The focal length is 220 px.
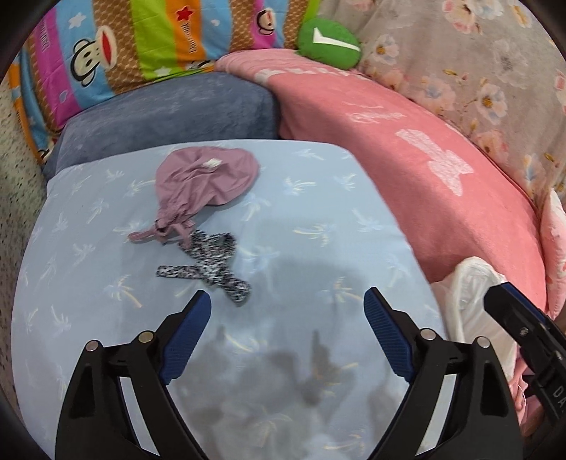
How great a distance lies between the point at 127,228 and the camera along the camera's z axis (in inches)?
9.20

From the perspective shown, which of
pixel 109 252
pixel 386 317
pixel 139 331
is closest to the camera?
pixel 386 317

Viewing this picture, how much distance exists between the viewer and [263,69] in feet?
2.00

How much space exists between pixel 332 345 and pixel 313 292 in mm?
63

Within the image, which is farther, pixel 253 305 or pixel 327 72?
pixel 327 72

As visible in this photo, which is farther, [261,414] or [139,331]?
[139,331]

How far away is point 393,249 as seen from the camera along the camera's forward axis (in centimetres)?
28.9

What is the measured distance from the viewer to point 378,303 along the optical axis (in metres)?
0.10

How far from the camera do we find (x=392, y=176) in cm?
41.7

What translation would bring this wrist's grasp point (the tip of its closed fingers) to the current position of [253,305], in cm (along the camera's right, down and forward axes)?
(-3.5, 4.1, 8.2)

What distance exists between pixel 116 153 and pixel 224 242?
41.3 centimetres

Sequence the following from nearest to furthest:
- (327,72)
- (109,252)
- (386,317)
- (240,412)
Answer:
(386,317) < (240,412) < (109,252) < (327,72)

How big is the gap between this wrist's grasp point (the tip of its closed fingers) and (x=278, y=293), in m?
0.10

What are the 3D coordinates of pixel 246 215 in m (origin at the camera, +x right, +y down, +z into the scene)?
(-0.054, -0.020, 0.278)

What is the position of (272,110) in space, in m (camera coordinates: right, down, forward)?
(-0.051, -0.403, 0.646)

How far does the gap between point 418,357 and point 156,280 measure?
243mm

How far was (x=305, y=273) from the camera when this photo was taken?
0.24m

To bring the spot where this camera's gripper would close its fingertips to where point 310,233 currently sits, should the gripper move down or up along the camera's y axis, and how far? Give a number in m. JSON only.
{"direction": "up", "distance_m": 0.033}

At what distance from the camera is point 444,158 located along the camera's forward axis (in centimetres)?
44.1

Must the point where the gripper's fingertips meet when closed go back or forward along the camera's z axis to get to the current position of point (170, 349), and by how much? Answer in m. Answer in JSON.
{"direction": "back", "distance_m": 0.066}

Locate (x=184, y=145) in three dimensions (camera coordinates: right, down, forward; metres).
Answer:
(-0.195, -0.162, 0.352)

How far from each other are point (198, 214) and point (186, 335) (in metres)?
0.21

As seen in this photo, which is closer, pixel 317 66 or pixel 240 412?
pixel 240 412

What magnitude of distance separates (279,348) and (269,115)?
2.256 feet

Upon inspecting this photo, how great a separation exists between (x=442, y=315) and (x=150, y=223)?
0.42 m

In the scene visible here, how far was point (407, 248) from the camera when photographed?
0.971ft

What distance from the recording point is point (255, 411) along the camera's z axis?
147 mm
